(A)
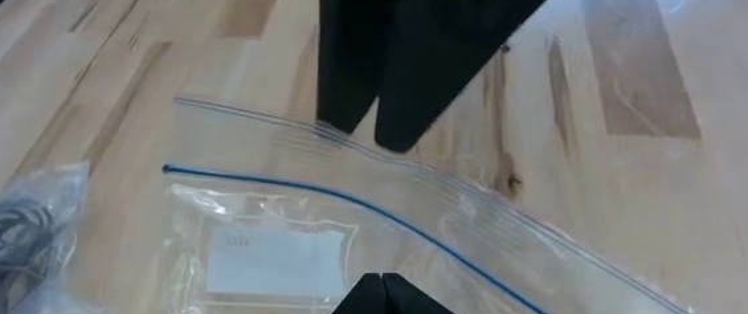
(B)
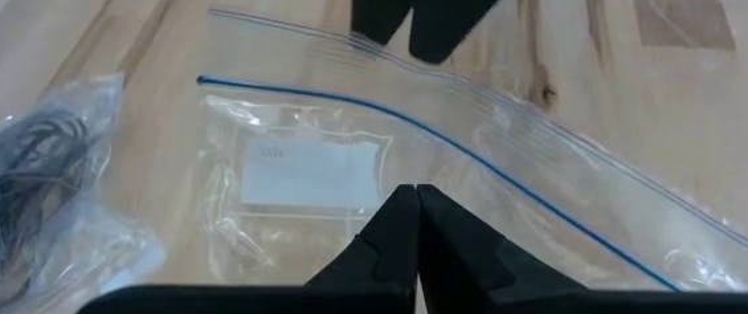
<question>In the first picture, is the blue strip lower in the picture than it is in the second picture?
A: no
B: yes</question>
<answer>B</answer>
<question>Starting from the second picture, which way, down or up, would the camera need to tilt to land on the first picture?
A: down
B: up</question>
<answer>B</answer>
